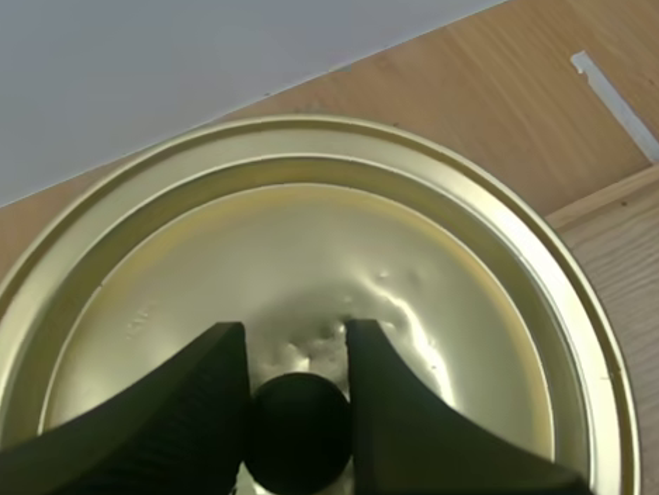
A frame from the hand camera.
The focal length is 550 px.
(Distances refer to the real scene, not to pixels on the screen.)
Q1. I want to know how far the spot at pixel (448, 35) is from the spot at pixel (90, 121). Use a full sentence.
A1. The vector from the spot at pixel (448, 35) to the spot at pixel (90, 121) has a length of 224 mm.

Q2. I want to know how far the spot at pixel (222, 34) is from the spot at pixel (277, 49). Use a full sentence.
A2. The vector from the spot at pixel (222, 34) to the spot at pixel (277, 49) has a length of 37 mm.

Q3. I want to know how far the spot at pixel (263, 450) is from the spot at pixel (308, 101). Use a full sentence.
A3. The vector from the spot at pixel (263, 450) to the spot at pixel (308, 101) has a length of 256 mm.

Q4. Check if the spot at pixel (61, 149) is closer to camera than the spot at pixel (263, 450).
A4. No.

